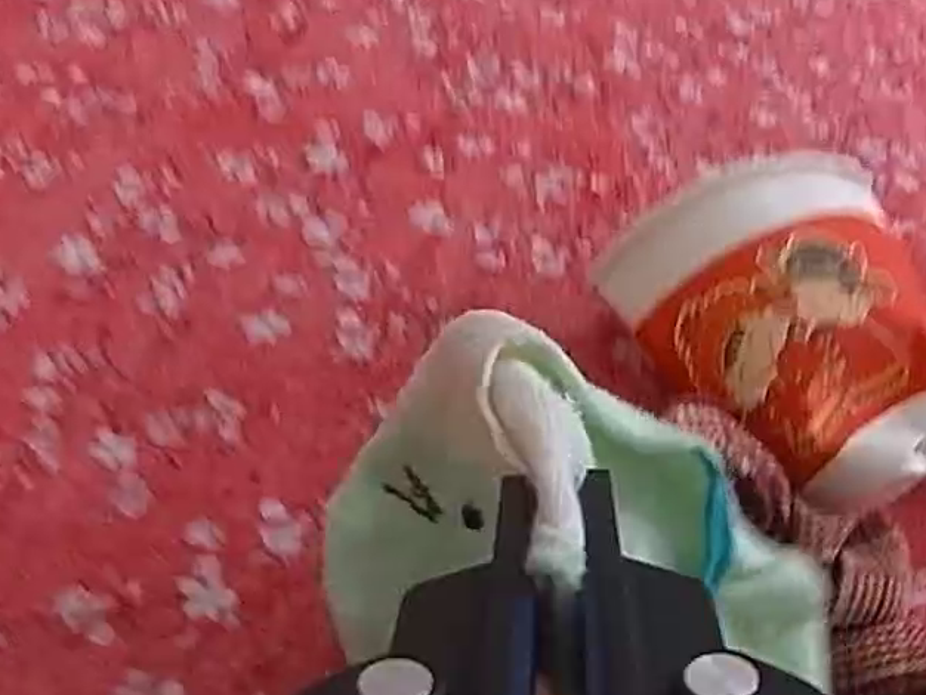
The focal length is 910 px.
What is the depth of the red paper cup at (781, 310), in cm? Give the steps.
Real size ≈ 9.0 cm
Opposite edges: (701, 180), (896, 496)
Size in the image = √((896 − 701)² + (496 − 180)²) = 371 px
Depth = focal length × real size ÷ size in the image = 910 × 9.0 ÷ 371 = 22.1 cm
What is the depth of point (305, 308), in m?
0.223
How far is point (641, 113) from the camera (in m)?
0.315
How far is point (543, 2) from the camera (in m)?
0.355
